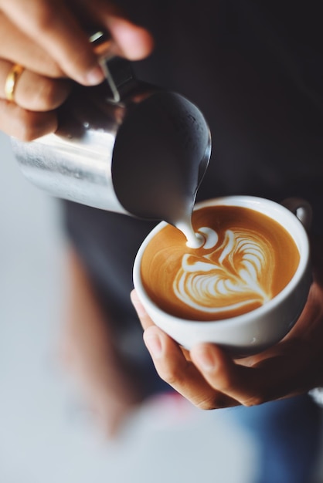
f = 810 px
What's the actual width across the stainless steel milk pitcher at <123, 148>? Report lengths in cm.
Approximately 8.4 cm.
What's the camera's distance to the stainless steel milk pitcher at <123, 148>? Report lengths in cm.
Around 44.3 cm.
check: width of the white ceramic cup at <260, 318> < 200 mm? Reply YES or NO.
YES
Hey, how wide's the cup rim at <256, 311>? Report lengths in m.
0.107 m wide.
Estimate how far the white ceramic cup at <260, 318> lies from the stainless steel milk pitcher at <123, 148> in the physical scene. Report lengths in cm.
It's about 11.9 cm.
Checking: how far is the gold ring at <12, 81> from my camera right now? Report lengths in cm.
Depth: 41.1 cm.
